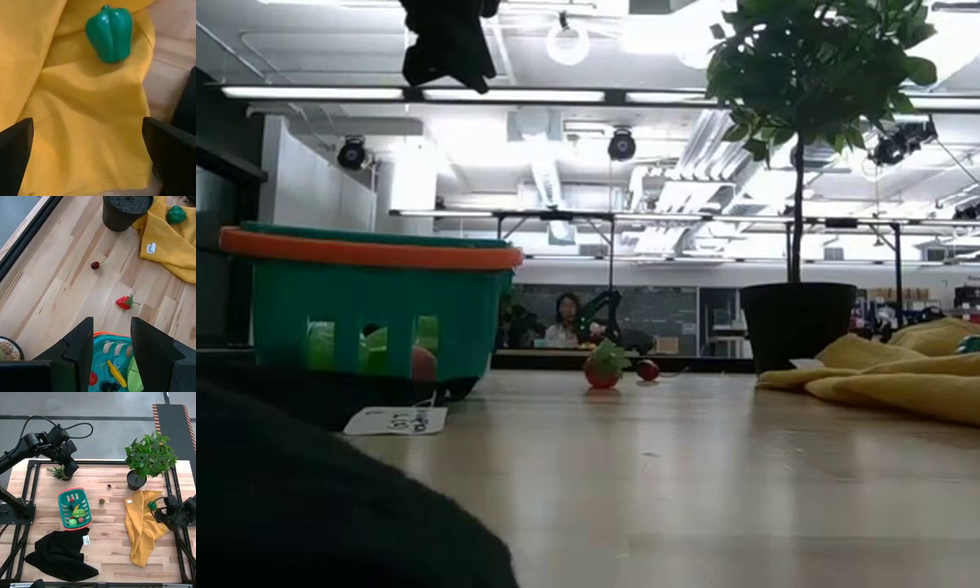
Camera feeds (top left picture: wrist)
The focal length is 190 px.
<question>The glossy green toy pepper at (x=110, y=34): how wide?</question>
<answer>roughly 46 mm</answer>
